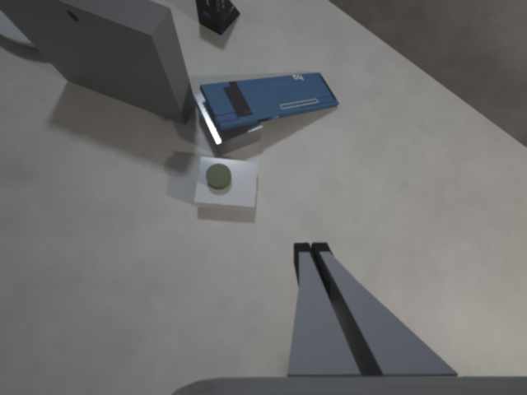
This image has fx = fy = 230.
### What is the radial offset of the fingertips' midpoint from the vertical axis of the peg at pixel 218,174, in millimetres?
117

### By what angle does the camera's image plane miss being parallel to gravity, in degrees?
73

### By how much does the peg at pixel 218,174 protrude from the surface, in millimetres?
12

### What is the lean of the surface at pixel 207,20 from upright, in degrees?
0

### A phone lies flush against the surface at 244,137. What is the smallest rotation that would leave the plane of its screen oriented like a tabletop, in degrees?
89

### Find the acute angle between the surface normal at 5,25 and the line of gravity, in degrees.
26

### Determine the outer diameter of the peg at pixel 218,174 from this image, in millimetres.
30

